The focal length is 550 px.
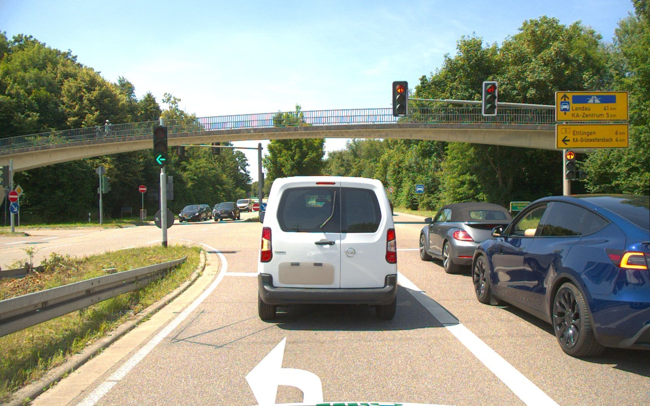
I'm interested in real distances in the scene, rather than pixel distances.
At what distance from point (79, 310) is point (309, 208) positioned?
339 cm

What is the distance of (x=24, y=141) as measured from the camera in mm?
52268

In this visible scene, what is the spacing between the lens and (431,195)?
56567mm

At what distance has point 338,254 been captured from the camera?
6.56 metres

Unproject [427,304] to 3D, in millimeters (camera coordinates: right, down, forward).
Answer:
(1462, 1497, 8216)

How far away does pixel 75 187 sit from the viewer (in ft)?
173

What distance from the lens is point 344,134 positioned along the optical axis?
37542mm

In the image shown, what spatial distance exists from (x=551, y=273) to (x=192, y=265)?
27.1 feet

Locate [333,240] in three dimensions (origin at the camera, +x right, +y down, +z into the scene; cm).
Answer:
(4, 47, 661)

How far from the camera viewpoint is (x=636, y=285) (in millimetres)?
4859

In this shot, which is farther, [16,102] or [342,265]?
[16,102]

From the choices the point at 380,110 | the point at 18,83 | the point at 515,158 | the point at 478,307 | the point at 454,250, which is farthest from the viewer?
the point at 18,83

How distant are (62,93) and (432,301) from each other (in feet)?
196

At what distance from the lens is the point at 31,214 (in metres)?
49.1

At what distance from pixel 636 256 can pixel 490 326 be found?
225 cm

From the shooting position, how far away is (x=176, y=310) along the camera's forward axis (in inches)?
300

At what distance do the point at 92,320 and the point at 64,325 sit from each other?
36 cm

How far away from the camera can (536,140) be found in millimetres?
34320

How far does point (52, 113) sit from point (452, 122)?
40.1 m

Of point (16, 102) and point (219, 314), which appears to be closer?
point (219, 314)

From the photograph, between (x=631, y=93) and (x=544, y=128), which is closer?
(x=631, y=93)

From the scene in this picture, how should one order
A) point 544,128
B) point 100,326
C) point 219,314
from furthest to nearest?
1. point 544,128
2. point 219,314
3. point 100,326

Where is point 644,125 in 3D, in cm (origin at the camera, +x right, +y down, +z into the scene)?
(1552, -351, 2700)
